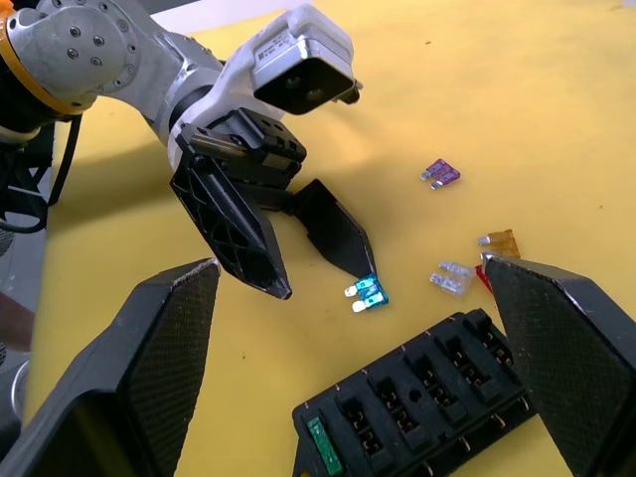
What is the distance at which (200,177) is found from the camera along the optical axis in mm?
169

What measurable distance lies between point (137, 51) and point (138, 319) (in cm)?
21.1

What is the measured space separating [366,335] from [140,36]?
211 mm

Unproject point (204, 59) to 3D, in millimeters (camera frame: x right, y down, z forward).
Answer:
(-71, -109, 237)

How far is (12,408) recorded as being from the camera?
1.136 feet

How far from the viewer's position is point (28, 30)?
0.205 metres

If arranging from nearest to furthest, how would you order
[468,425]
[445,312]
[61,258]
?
[468,425], [445,312], [61,258]

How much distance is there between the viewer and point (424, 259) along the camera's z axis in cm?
22.7

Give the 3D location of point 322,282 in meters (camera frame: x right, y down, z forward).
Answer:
(0.002, 0.027, 0.227)

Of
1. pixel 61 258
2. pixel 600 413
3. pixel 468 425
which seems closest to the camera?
pixel 600 413

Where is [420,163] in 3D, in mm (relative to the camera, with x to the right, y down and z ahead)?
(71, -51, 273)

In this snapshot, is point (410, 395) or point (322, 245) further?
point (322, 245)

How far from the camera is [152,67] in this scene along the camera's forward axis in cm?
22.8

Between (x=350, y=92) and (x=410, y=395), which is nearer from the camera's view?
(x=410, y=395)

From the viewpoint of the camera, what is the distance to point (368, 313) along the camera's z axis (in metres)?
0.212

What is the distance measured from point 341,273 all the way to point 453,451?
0.106m

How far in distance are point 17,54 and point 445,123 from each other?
0.275 metres

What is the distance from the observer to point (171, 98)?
229 millimetres

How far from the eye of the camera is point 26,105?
23.3cm

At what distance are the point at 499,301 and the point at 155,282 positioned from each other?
82mm

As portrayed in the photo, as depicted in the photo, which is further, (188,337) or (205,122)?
(205,122)

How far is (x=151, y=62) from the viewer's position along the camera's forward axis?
0.227 meters

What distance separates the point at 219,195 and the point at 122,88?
12.5cm
